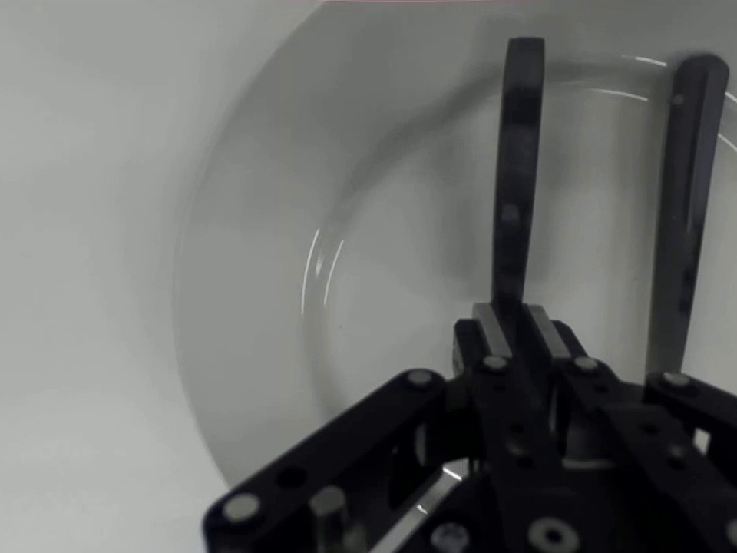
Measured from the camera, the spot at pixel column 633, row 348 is 18 cm away.
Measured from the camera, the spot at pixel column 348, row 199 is 18 cm away.
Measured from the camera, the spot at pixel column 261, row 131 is 17 cm away.
